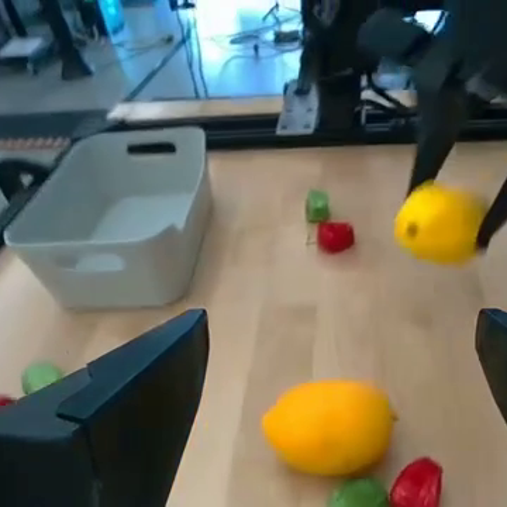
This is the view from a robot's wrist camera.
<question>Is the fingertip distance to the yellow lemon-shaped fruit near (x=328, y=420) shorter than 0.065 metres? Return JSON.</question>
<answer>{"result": false}</answer>
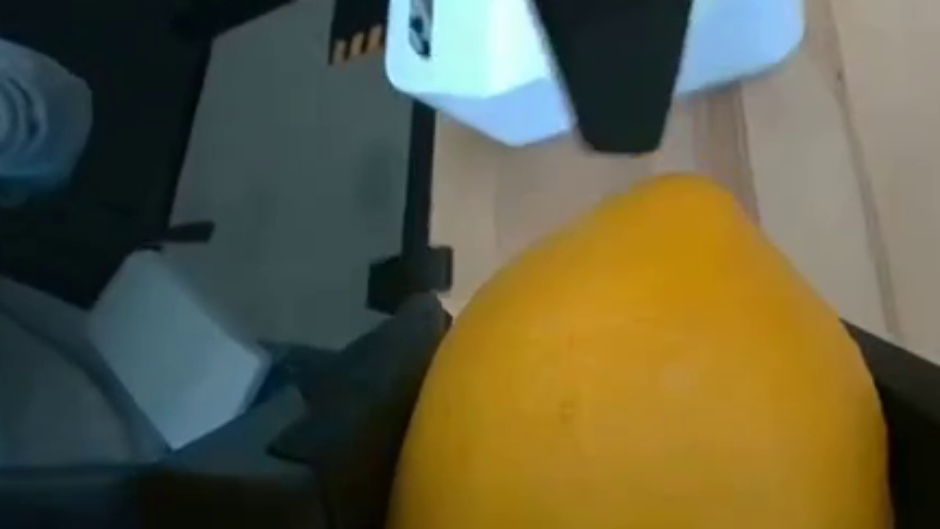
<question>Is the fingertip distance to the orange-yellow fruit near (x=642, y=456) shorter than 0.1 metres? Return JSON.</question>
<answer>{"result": true}</answer>
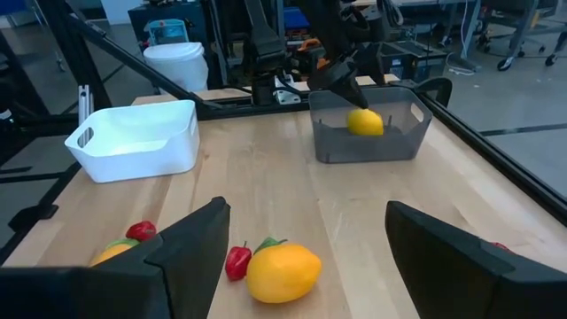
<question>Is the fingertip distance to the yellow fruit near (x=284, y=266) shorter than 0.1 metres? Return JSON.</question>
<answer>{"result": false}</answer>
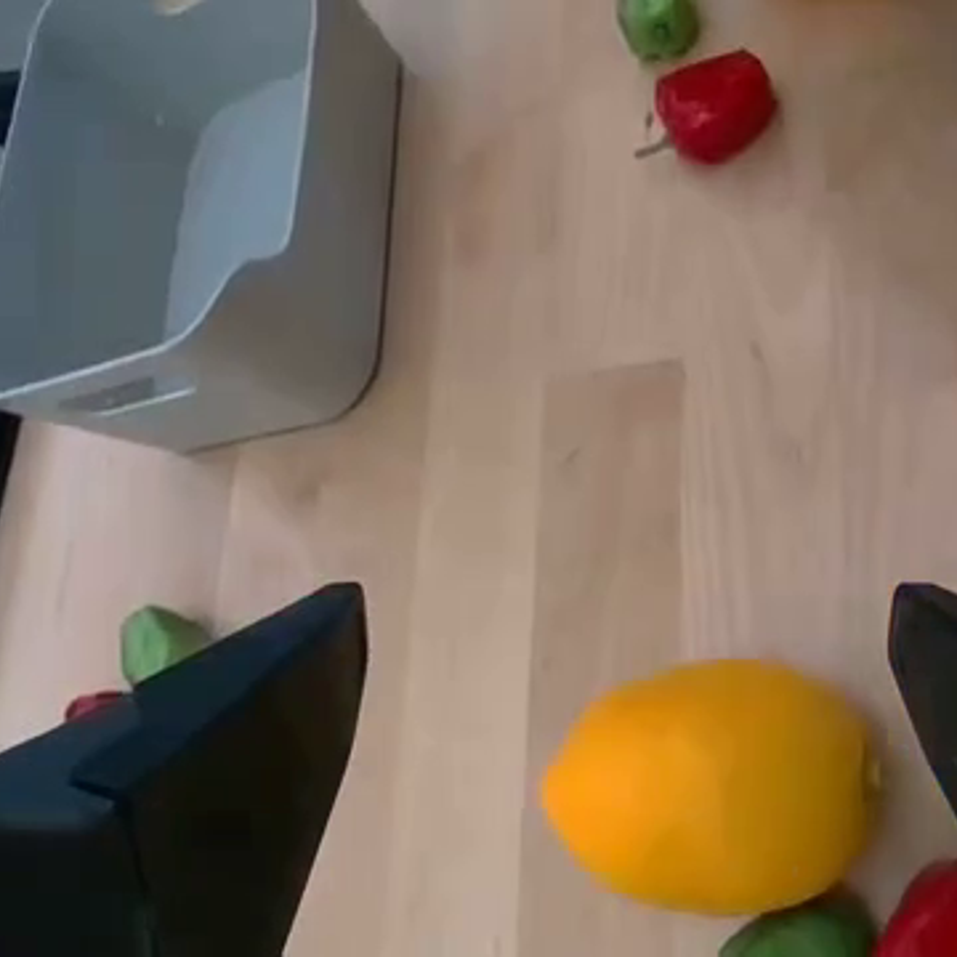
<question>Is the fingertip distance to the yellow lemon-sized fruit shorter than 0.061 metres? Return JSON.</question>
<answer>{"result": false}</answer>
